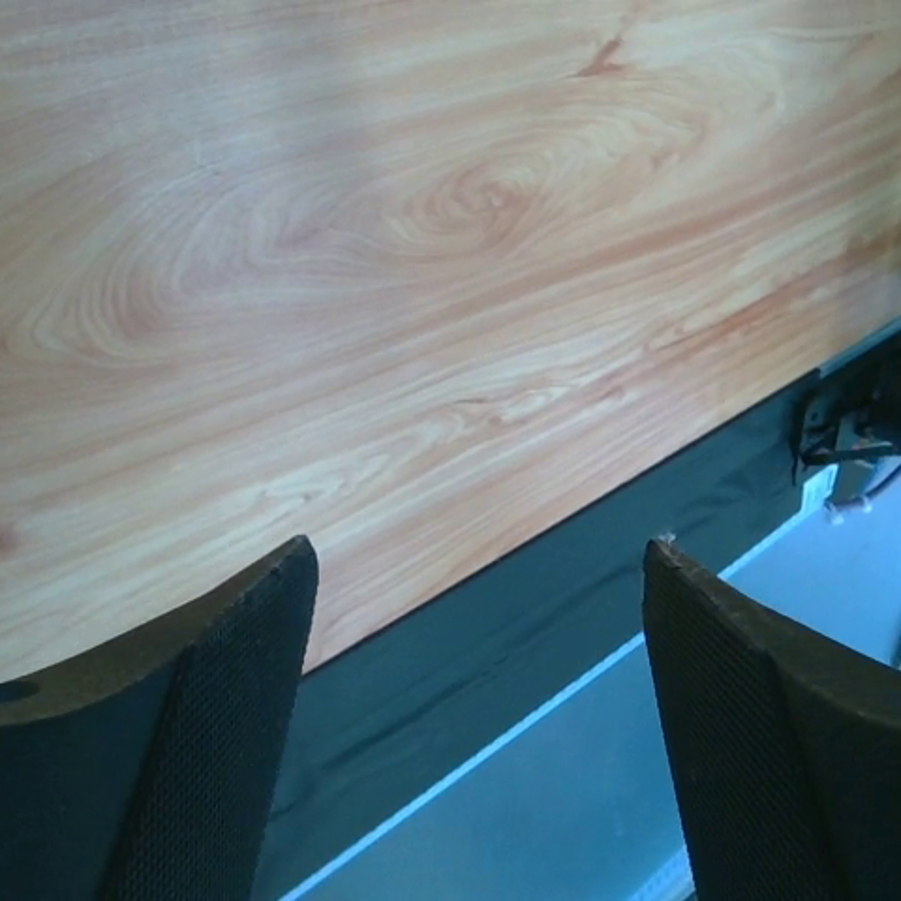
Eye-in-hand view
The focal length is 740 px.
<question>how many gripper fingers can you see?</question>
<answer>there are two gripper fingers in view.</answer>
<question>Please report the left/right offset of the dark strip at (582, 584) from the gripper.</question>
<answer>6 centimetres to the right</answer>
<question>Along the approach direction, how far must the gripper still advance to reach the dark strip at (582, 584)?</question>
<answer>13 centimetres</answer>
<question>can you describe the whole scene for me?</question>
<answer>a light wood-patterned surface with swirly grain fills most of the view, and a dark band runs diagonally along its edge. past that is a bluish area, with some black hardware and a bit of cable over on the right. two dark textured fingers poke in from the bottom corners.</answer>
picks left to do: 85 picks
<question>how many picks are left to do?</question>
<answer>there are 85 picks left to do.</answer>
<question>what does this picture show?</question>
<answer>it's a close view of a wood-grain surface with a dark strip along its edge, seen between two dark gripper fingers.</answer>
